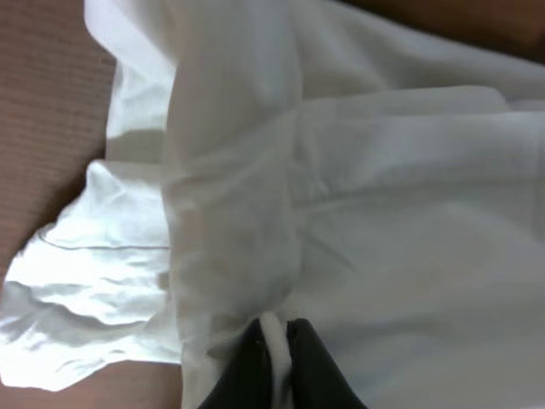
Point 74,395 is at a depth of 260 mm.
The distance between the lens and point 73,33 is 121 mm.
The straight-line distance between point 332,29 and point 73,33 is 82 mm.
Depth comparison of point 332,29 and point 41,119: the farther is point 41,119.
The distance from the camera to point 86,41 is 123 mm.
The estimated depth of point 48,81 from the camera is 130 mm.
